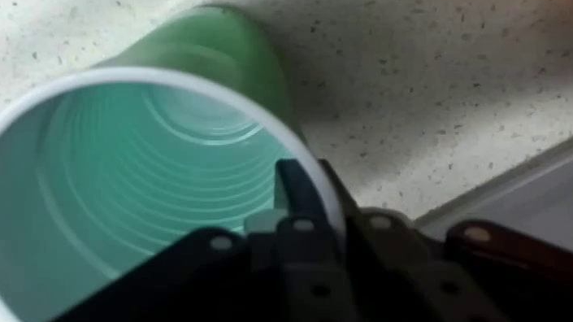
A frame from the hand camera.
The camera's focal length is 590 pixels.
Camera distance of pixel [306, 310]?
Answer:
Around 9.5 centimetres
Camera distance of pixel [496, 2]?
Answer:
Around 23.9 centimetres
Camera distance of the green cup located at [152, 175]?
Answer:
Around 22.3 centimetres
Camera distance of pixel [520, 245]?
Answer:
Around 12.6 centimetres
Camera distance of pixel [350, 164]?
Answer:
Around 26.9 centimetres
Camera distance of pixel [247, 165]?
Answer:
Around 24.3 centimetres
